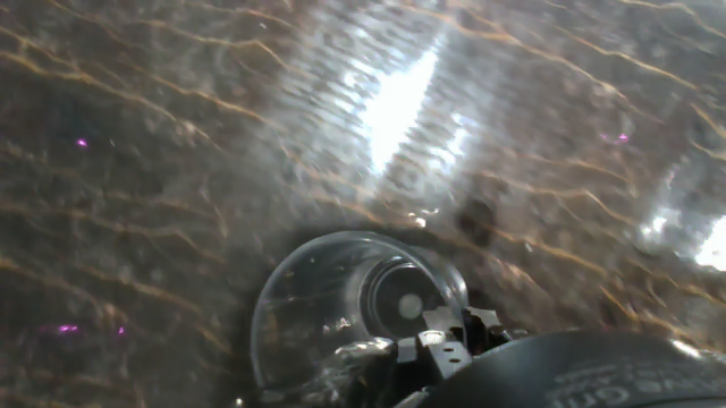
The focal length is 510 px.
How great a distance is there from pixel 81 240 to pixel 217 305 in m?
0.107

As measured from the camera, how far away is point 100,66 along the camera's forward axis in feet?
1.177

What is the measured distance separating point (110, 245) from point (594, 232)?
35.0 centimetres

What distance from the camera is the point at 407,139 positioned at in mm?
367

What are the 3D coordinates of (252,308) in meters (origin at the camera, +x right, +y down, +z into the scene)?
(-0.086, 0.074, 0.376)

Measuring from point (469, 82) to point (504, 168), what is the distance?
0.066 metres

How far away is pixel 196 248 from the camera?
14.63 inches

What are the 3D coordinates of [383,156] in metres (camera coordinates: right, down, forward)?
(0.010, -0.036, 0.367)

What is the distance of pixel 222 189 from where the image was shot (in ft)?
1.207

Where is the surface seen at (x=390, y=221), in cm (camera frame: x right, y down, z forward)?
(1.5, 1.0, 37.2)

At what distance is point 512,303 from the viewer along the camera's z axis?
0.379 metres

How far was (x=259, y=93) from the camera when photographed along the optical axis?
36.2cm

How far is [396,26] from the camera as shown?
0.359 m

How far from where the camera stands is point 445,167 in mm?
369

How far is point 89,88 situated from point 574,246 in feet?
1.191

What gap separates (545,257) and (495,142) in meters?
0.092

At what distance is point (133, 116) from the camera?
363 millimetres
